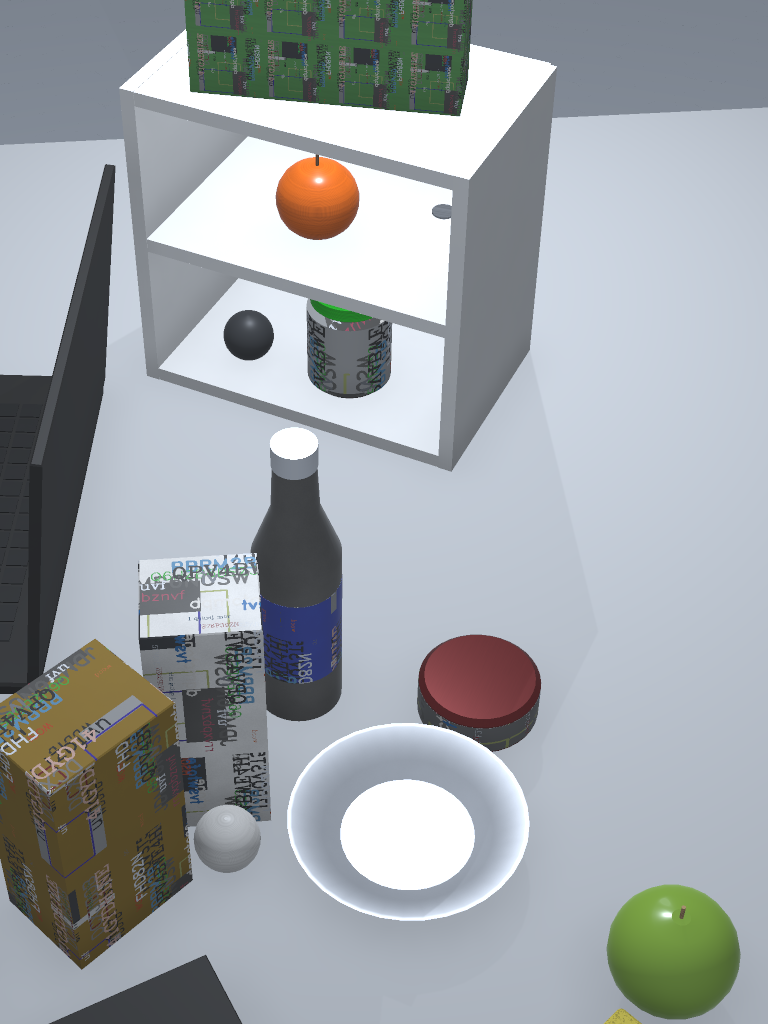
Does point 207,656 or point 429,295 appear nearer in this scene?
point 207,656

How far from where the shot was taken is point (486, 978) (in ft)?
3.48

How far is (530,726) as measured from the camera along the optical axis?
119.5cm

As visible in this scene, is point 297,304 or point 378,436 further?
point 297,304

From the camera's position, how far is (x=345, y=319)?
1385 mm

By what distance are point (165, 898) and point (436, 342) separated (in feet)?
1.95

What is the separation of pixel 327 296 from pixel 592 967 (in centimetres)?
54.9

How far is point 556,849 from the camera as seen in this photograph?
1.13 m

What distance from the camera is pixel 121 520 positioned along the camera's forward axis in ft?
4.43

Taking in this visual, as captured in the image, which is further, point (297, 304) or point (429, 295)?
point (297, 304)

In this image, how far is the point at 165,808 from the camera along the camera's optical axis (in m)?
1.04

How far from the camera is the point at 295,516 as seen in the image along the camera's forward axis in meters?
1.09

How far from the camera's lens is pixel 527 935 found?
1.08 meters

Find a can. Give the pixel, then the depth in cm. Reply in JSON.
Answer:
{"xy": [480, 690], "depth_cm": 118.5}

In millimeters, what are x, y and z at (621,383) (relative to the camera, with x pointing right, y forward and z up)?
(204, 1485, 110)

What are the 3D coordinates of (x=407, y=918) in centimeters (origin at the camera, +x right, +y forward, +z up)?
(1.4, 106.7, -25.1)

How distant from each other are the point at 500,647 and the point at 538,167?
399mm

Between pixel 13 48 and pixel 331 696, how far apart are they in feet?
9.61
